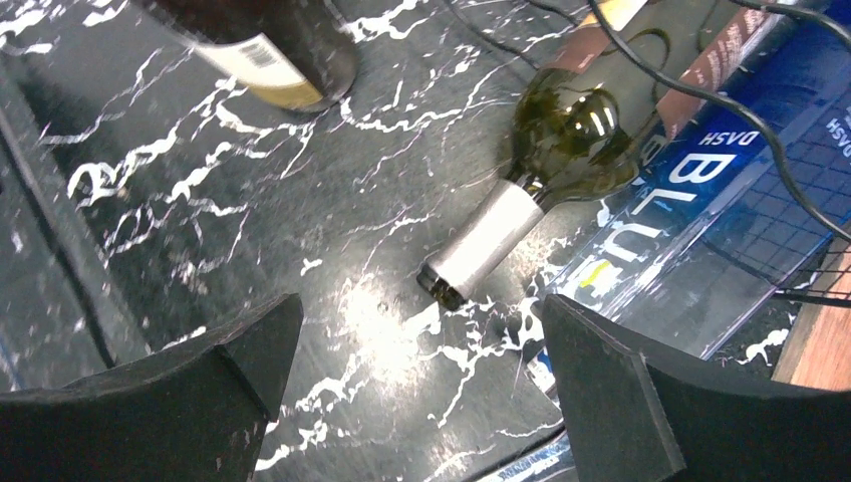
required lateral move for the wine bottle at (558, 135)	Right
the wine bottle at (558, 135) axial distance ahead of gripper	91 mm
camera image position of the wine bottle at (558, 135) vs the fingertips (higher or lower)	Higher
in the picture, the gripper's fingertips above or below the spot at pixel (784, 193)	Below
